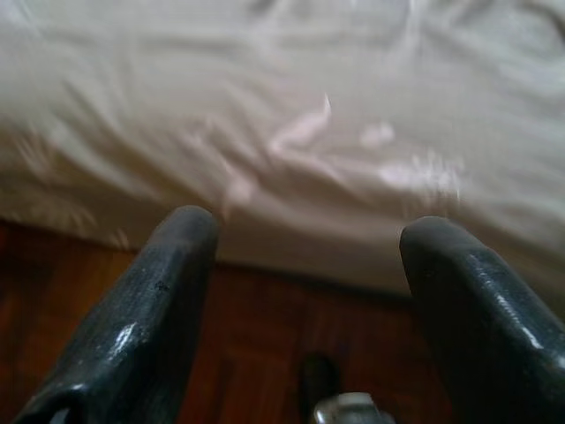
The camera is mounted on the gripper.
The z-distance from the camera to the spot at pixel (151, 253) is 7.0 centimeters.
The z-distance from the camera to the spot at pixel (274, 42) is 33.1 centimeters.
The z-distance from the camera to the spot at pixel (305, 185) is 29.8 centimeters.
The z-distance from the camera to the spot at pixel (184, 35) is 33.8 centimeters.
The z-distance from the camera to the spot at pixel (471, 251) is 7.2 centimeters.
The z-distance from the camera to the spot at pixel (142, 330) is 5.5 centimeters.
